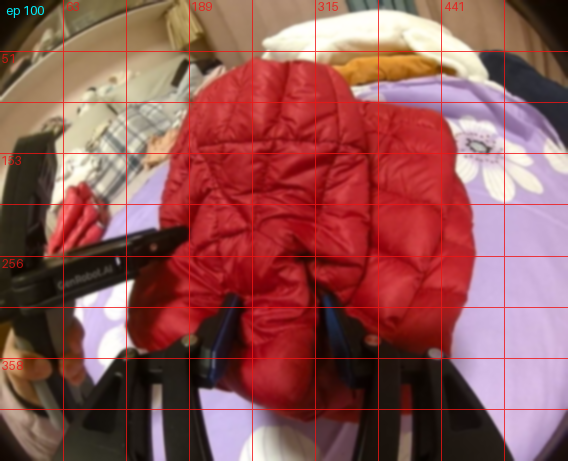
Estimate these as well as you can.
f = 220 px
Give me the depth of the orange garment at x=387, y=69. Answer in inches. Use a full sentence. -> The depth at the orange garment at x=387, y=69 is 11.2 in.
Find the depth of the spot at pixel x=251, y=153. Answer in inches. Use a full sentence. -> The depth of the spot at pixel x=251, y=153 is 4.5 in.
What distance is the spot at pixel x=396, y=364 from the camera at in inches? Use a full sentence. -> The distance from the camera to the spot at pixel x=396, y=364 is 2.4 in.
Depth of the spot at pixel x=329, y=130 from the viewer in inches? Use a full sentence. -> Along the camera's viewing axis, the spot at pixel x=329, y=130 is 4.3 in out.
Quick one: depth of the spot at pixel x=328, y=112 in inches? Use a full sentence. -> From where the picture was taken, the spot at pixel x=328, y=112 is about 4.3 in away.
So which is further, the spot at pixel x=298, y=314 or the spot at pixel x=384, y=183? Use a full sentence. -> Between the spot at pixel x=298, y=314 and the spot at pixel x=384, y=183, the greater distance from the camera belongs to the spot at pixel x=384, y=183.
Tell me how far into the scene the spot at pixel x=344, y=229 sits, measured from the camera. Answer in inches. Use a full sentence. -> The spot at pixel x=344, y=229 appears at a camera distance of 4.2 in.
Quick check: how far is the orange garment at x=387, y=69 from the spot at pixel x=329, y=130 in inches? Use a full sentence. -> The estimated distance from the spot at pixel x=329, y=130 to the orange garment at x=387, y=69 is 14.0 in.
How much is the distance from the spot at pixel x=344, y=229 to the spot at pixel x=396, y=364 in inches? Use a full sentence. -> The spot at pixel x=344, y=229 and the spot at pixel x=396, y=364 sit about 2.7 in from each other.
